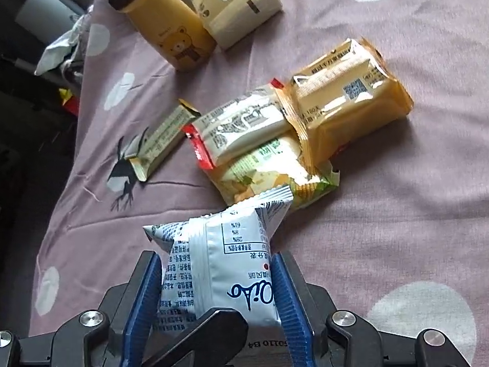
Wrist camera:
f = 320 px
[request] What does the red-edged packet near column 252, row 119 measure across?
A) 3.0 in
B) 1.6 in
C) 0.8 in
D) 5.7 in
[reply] A
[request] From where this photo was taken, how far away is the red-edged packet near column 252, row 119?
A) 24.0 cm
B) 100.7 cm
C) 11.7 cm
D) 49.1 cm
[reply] A
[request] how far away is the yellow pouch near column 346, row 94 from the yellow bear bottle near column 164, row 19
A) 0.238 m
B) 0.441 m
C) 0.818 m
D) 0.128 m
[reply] A
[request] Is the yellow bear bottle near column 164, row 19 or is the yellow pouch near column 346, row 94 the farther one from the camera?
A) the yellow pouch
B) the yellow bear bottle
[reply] B
